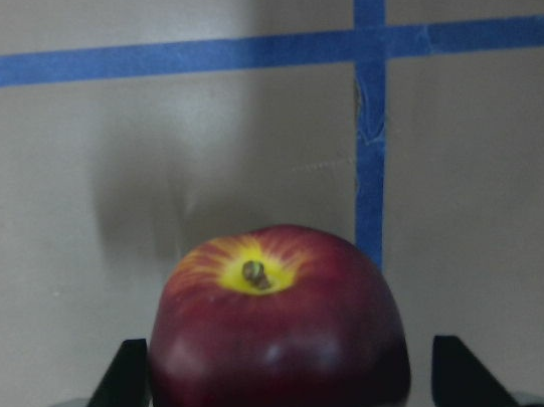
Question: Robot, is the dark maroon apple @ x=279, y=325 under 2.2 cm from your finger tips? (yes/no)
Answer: No

